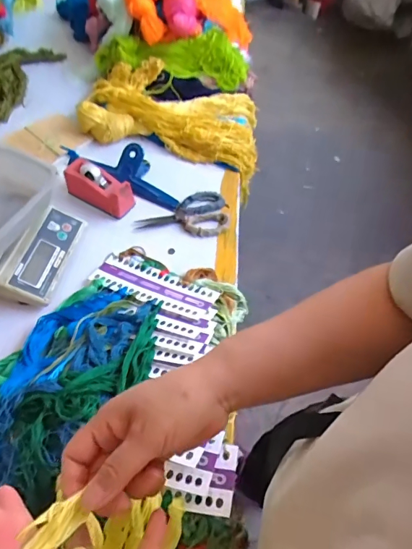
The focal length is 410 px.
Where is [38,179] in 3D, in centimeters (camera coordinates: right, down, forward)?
(-32.9, -18.8, 79.8)

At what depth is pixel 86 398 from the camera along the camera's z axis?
589 mm

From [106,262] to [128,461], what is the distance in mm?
567

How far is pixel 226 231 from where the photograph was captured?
2.929ft

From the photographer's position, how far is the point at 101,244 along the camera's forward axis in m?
0.83

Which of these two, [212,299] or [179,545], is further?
[212,299]

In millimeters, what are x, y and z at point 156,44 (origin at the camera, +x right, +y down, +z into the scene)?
(-135, -628, 1104)

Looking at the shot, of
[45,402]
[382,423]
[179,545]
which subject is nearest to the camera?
[382,423]

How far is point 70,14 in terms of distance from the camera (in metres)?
1.34

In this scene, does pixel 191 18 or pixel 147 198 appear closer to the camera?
pixel 147 198

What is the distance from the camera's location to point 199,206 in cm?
91.3

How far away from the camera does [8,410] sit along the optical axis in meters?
0.58

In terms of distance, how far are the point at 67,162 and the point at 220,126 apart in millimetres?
391

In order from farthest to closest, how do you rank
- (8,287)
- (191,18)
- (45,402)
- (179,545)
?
(191,18) → (8,287) → (45,402) → (179,545)

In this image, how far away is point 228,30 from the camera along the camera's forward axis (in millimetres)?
1237

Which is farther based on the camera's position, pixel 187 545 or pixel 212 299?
pixel 212 299

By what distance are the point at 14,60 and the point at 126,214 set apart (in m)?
0.71

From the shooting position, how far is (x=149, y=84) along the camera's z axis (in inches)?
43.75

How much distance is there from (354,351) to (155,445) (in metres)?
0.17

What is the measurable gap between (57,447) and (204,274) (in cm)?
38.5

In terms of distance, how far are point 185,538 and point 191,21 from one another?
114.6 centimetres

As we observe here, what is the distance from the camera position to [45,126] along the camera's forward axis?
102.4 centimetres

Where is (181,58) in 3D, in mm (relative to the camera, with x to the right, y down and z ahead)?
(-70, -598, 1126)
